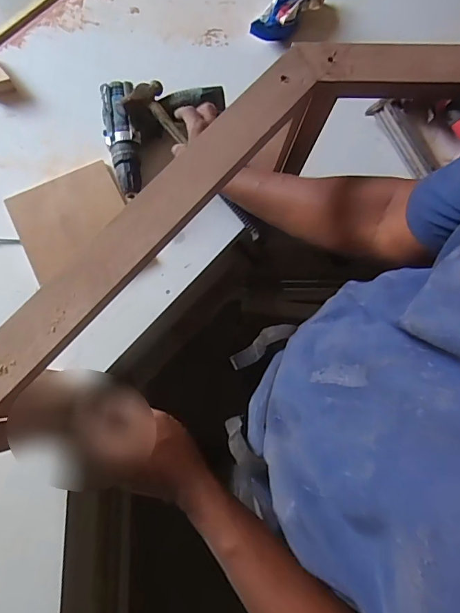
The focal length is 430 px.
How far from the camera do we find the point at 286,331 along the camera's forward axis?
18.23 inches

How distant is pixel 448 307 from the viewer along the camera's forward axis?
0.28m

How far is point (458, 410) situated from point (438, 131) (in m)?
0.67

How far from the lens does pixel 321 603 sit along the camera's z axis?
1.197 ft

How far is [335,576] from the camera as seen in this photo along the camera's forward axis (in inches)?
13.38

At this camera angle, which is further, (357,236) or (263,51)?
(263,51)

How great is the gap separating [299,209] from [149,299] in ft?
0.89

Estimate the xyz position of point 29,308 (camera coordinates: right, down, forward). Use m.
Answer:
(-0.173, 0.000, 0.356)

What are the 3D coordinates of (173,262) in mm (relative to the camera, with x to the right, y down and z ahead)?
(-92, -72, 669)

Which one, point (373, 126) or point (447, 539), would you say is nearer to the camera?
point (447, 539)

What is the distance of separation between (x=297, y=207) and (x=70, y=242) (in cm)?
36.6

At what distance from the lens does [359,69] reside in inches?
17.02

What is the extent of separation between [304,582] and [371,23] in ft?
3.47

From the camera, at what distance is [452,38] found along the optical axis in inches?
40.31

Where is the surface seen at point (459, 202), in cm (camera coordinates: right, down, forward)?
(17.0, -8.1, 33.8)

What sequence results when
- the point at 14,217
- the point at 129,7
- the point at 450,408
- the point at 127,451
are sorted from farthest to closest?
1. the point at 129,7
2. the point at 14,217
3. the point at 127,451
4. the point at 450,408

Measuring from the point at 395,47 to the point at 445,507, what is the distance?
0.43 m

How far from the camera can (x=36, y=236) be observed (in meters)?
0.65

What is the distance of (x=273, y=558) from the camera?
1.258 feet

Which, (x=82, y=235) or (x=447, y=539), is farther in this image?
(x=82, y=235)

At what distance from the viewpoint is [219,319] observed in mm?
1424

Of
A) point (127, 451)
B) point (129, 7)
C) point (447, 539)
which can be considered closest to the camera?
point (447, 539)

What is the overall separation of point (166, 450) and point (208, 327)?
3.303 feet
